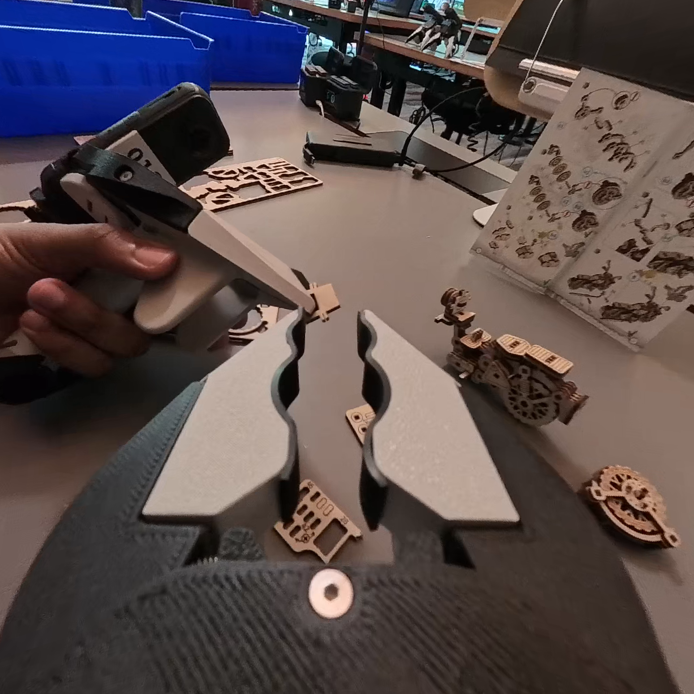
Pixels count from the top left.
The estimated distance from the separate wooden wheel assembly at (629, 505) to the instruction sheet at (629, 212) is nine inches.
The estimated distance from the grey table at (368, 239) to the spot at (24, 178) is fourteen inches.
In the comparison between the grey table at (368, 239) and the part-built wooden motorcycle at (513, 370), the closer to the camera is the part-built wooden motorcycle.
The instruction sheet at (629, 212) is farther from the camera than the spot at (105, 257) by six inches.
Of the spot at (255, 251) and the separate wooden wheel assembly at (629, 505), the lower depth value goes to the spot at (255, 251).
